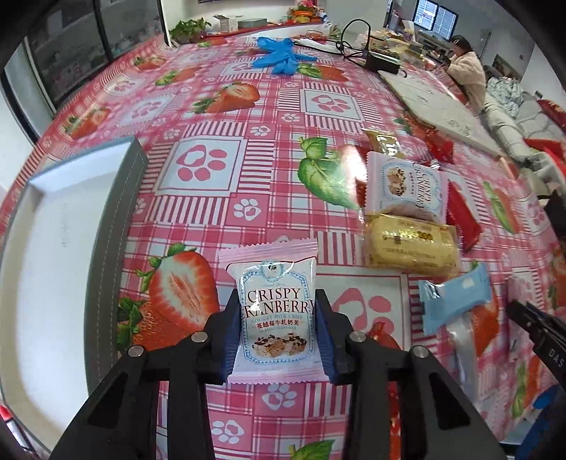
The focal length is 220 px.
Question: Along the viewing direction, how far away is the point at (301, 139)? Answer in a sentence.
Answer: The distance from the camera to the point at (301, 139) is 18.8 cm.

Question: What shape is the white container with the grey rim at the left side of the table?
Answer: It looks rectangular.

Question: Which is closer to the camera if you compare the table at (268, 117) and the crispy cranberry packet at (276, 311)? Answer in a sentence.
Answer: Between the table at (268, 117) and the crispy cranberry packet at (276, 311), the one more in the foreground is the crispy cranberry packet.

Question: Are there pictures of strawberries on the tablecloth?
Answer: Yes, the tablecloth has strawberries printed on it.

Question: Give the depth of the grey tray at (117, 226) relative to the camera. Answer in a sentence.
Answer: The camera sees the grey tray at (117, 226) at a depth of 12.2 cm.

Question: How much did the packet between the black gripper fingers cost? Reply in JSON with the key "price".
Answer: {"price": "can't tell from the photo"}

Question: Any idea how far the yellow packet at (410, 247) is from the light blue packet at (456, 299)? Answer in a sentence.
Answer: The actual distance between the yellow packet at (410, 247) and the light blue packet at (456, 299) is close to 5.5 cm.

